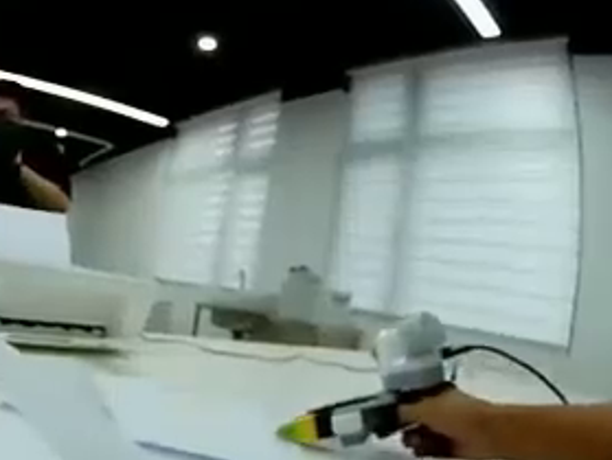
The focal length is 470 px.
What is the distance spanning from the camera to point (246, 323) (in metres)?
3.031

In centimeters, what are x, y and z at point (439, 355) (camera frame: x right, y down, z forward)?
(13.9, 11.9, 44.5)

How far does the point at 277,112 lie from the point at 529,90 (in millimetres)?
2092

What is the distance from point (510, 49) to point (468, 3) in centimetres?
63.9

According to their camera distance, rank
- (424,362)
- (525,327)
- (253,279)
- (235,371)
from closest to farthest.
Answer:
(424,362) → (235,371) → (525,327) → (253,279)

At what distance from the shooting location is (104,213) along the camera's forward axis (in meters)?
5.516

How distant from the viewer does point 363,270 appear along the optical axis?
300.5cm

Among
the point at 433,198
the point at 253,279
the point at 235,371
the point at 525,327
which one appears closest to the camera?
the point at 235,371

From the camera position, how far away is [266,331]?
2.909m

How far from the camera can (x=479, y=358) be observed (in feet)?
7.865

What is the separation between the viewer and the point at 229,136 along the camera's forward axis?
4.205 metres

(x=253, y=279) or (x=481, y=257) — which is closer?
(x=481, y=257)

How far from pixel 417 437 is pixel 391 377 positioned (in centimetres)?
6.7

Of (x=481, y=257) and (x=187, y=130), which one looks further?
(x=187, y=130)

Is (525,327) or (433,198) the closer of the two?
(525,327)

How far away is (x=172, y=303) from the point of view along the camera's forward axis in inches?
156.35

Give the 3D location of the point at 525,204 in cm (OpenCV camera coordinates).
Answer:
(123.2, -19.4, 240.3)

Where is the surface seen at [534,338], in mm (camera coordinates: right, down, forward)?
(1228, 491, 2203)

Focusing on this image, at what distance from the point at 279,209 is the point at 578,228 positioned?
2177mm

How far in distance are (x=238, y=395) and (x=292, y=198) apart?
9.671 ft

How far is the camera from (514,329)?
7.501 ft

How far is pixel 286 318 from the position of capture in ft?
9.003

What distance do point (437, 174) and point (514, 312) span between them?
3.129ft
